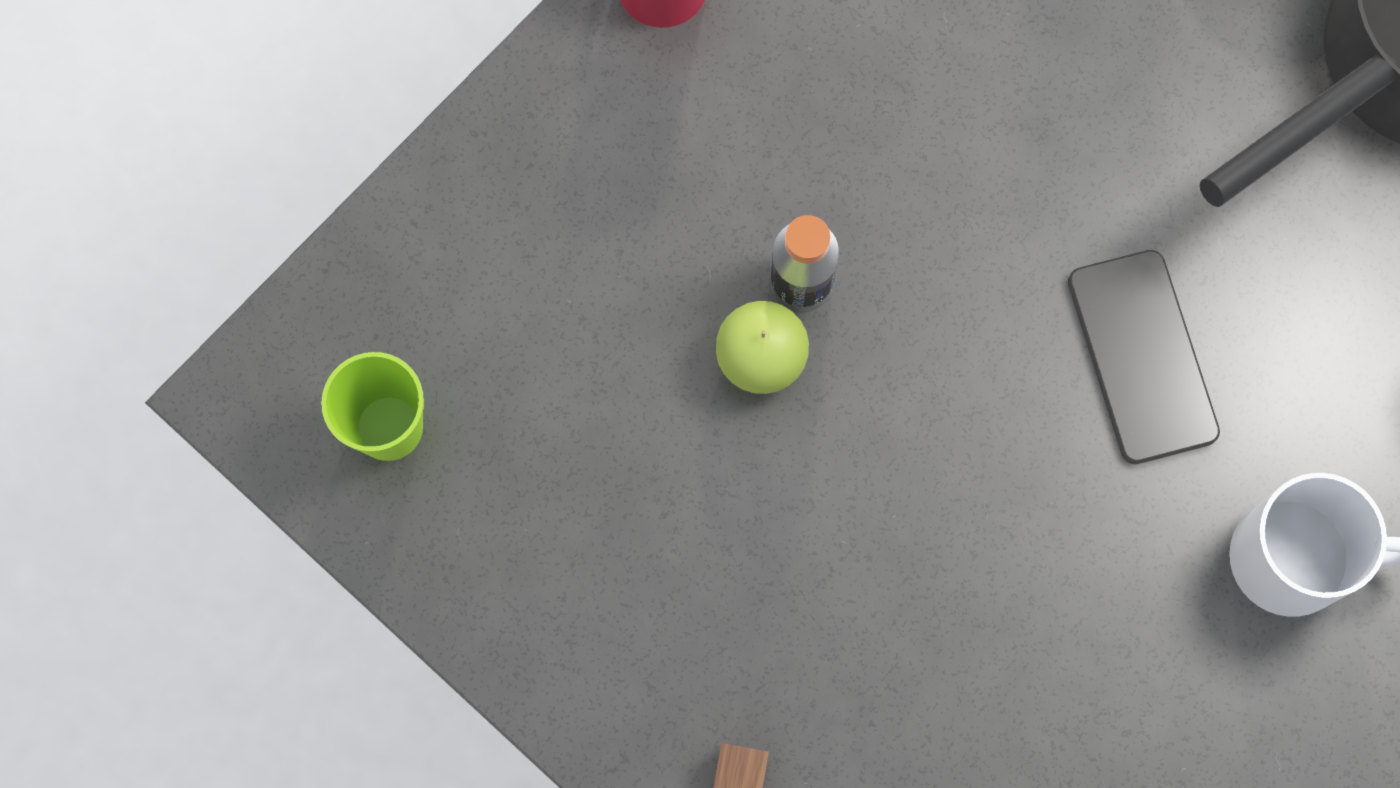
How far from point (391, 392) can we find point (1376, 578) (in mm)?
696

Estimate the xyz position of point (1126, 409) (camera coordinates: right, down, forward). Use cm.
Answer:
(29.9, 1.1, 155.7)

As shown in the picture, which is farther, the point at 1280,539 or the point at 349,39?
the point at 349,39

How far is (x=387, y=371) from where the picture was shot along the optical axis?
151.9cm

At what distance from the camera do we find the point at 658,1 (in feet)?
5.217

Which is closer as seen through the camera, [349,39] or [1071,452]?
[1071,452]

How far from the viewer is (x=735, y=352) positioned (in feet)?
4.991

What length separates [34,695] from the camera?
7.547ft

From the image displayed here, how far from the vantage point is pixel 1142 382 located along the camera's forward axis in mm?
1562

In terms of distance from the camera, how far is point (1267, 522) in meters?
1.542

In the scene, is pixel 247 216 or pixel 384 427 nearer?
pixel 384 427

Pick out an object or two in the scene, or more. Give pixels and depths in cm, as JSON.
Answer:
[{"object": "cup", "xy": [375, 405], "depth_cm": 156.5}, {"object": "bottle", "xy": [804, 264], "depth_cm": 149.7}]

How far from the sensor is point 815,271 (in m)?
1.504

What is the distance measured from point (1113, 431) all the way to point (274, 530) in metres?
1.080

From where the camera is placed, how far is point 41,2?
2.485m

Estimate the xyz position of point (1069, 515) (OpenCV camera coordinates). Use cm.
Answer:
(25.7, 8.5, 154.7)

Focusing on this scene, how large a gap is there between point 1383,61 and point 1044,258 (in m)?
0.267

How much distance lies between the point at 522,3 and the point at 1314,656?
1.298 m
